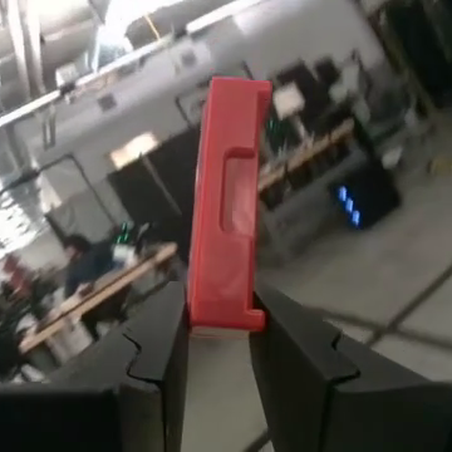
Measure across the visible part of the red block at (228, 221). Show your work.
True size ≈ 5.8 cm
Opposite edges: (226, 327), (231, 78)
Size in pixels = sqrt((231 - 226)^2 + (327 - 78)^2) = 249 px
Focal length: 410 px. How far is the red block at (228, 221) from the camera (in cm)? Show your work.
Depth = focal length * true size / size in pixels = 410 * 5.8 / 249 = 9.6 cm
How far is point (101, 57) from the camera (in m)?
3.912
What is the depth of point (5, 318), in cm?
331.1
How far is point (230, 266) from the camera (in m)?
0.087
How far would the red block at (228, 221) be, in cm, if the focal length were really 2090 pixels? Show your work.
Depth = focal length * true size / size in pixels = 2090 * 5.8 / 249 = 48.7 cm
